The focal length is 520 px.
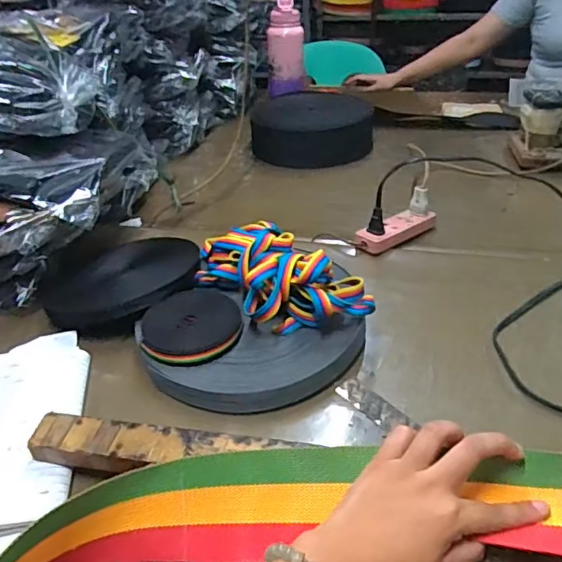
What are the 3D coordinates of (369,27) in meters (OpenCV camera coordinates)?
(0.386, -1.102, 2.263)

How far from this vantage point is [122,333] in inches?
23.66

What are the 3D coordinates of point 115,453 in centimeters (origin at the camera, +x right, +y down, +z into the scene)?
(-13.9, 14.5, 43.8)

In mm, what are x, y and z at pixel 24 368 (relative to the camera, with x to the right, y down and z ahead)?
(-270, 93, 548)

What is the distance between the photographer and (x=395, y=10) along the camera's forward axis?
7.254 ft

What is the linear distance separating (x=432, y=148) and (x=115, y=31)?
0.666m

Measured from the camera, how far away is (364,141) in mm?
1089

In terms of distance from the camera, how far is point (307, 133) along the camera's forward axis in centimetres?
106.9

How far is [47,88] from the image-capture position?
638 mm

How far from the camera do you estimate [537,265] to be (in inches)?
27.66

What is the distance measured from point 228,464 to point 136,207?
60.9 centimetres

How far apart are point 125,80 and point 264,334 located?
537mm

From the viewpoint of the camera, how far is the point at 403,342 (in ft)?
1.941

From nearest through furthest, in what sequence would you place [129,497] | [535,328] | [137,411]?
1. [129,497]
2. [137,411]
3. [535,328]

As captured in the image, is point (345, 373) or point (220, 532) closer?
point (220, 532)

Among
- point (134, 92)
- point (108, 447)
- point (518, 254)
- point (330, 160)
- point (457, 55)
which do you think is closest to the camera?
point (108, 447)

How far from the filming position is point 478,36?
4.781ft

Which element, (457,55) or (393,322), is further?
(457,55)

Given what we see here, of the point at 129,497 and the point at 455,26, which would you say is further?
the point at 455,26

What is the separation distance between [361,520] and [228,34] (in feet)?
3.788

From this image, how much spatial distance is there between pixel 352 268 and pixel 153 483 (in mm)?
425

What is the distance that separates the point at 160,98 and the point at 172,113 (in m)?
0.044

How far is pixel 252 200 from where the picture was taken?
974 millimetres
